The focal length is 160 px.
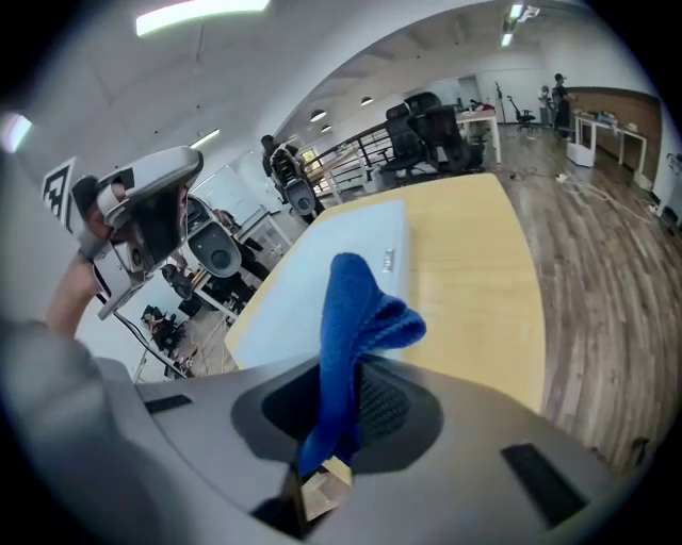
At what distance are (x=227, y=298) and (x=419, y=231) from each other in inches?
87.71

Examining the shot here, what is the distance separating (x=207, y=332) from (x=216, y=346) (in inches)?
28.64

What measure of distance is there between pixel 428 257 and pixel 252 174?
5.586 metres

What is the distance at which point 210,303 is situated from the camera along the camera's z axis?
1504mm

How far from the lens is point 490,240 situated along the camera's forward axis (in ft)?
0.648

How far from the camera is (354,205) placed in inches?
20.90

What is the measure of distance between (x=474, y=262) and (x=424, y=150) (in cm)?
225.8

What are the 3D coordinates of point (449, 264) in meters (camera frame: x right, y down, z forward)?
(0.157, -0.014, 0.214)

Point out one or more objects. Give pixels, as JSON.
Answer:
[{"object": "blue cloth", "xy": [357, 310]}]

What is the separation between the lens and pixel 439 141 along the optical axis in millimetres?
1103

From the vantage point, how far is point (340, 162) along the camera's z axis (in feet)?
7.505

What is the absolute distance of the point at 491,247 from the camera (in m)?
0.190

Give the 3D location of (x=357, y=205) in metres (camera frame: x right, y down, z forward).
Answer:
(0.047, -0.230, 0.517)

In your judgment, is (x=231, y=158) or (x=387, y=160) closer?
(x=387, y=160)

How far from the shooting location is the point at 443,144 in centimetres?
111.0

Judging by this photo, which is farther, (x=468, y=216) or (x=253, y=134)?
(x=253, y=134)

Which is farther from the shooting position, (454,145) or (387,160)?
(387,160)

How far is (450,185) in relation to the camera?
0.336 metres
